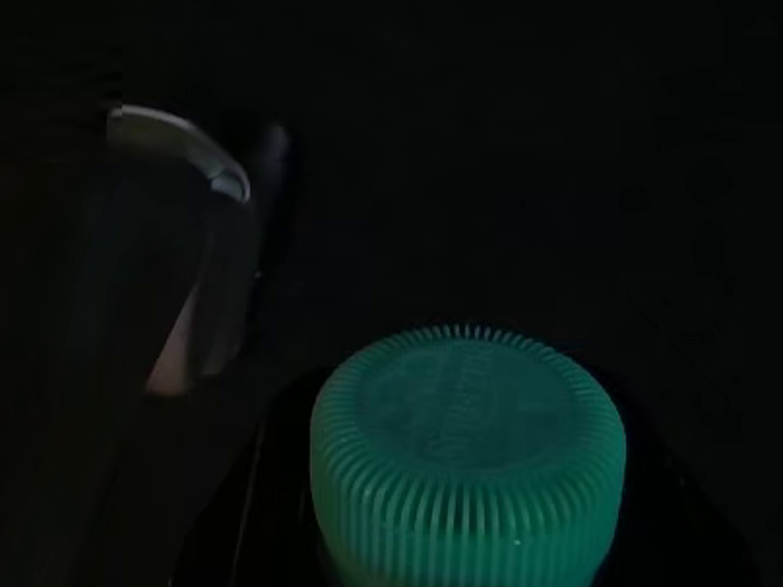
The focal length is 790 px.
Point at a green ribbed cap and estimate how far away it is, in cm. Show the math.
Pixel: (468, 448)
Edges: (313, 487), (621, 487)
Size in pixels = 621 − 313 = 308 px
Actual size ≈ 2.6 cm
Depth = focal length × actual size / size in pixels = 790 × 2.6 / 308 = 6.7 cm
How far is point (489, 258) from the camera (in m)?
0.577
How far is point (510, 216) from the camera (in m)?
0.574
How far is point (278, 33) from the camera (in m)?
0.546
